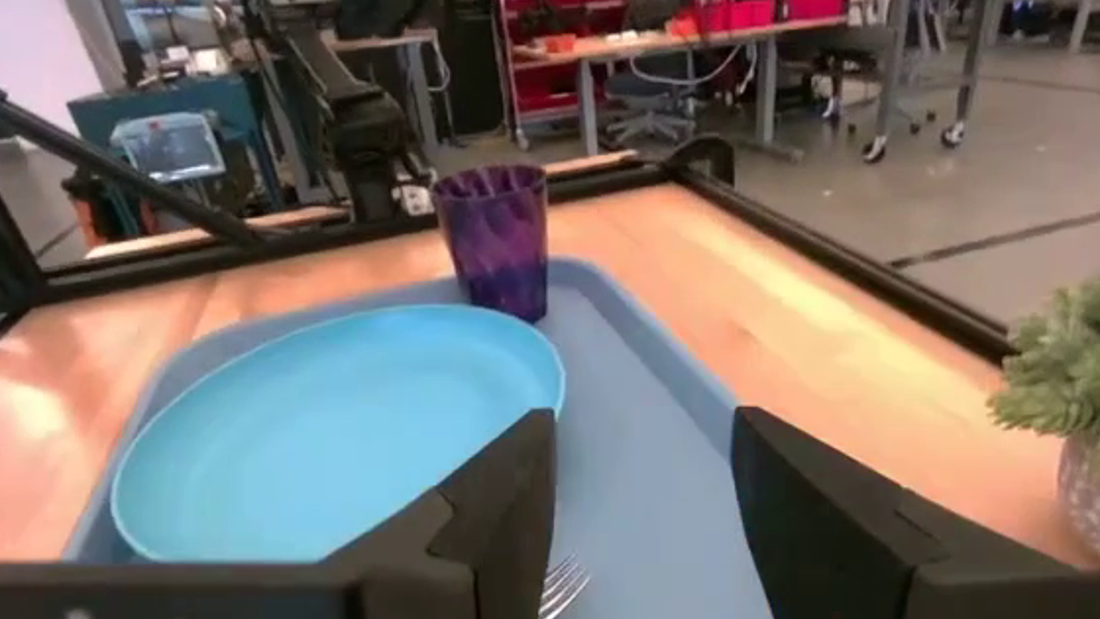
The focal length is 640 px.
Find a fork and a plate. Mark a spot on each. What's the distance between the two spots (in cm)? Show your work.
Fork: at (566, 578), depth ~ 28.8 cm
Plate: at (334, 419), depth ~ 40.7 cm
Offset in the image plane ~ 16.1 cm
Depth offset = 40.7 - 28.8 = 11.9 cm
Total distance = sqrt(offset in the image plane**2 + depth offset**2) = sqrt(16.1**2 + 11.9**2) = 20.0 cm
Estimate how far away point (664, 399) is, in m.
0.402
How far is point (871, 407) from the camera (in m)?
0.377
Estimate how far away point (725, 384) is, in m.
0.413
